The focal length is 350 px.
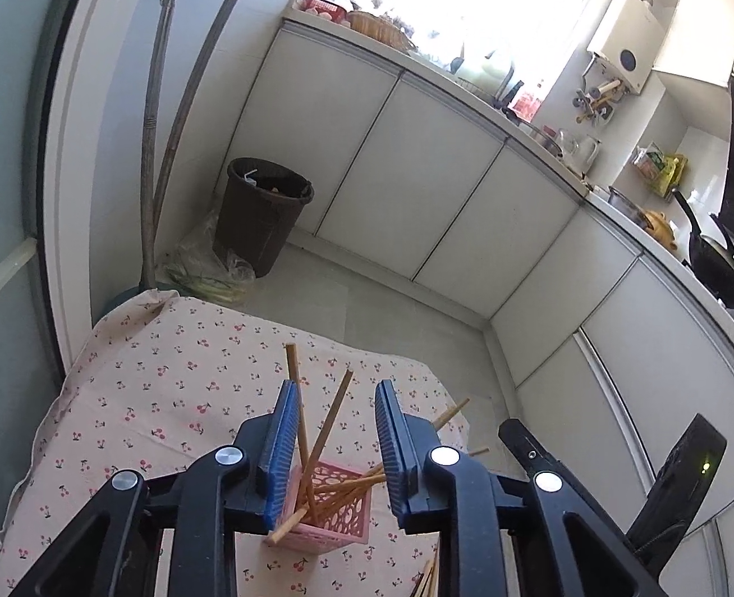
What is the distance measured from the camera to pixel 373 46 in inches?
32.66

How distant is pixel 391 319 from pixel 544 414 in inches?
24.59

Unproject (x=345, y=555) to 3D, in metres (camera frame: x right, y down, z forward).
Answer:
(-0.018, 0.292, 0.314)

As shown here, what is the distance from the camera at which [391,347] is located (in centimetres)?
111.1

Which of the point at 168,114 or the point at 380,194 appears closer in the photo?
the point at 168,114

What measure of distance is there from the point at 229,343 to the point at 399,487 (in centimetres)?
43.8

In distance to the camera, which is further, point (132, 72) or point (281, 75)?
point (281, 75)

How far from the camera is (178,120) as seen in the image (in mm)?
420

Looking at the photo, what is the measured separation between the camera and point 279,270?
1.12m

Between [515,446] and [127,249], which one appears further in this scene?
[127,249]

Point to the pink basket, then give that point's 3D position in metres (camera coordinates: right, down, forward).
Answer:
[339, 507], at (-0.023, 0.201, 0.290)

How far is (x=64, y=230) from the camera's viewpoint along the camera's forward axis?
0.22m

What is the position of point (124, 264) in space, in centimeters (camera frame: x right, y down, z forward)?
(-51.1, -7.5, 59.9)

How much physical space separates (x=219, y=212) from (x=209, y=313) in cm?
56.7

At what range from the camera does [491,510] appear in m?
0.06

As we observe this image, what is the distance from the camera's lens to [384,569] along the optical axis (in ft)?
1.04

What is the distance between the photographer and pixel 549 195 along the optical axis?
1102mm

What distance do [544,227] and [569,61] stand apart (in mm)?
982
